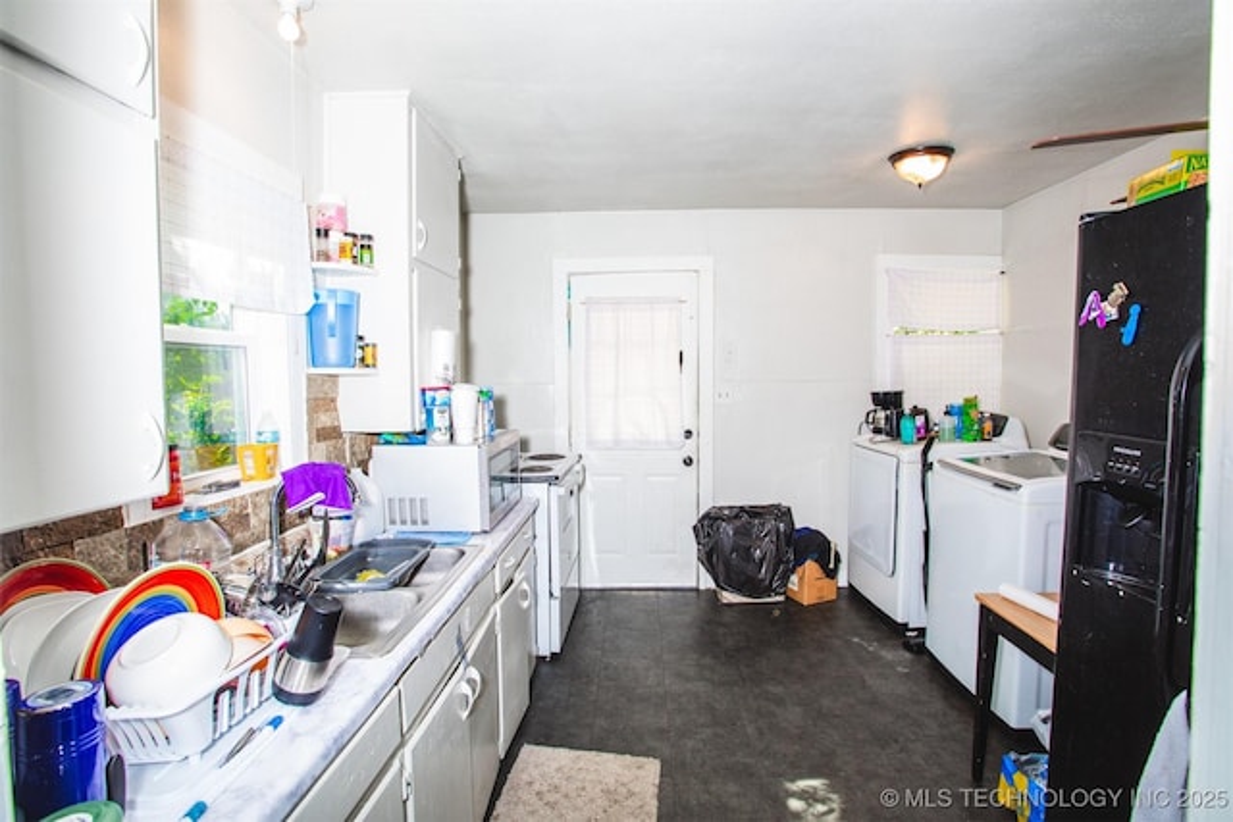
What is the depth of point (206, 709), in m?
0.856
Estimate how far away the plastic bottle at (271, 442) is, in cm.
175.4
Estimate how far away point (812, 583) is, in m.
3.484
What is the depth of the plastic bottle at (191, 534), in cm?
135.2
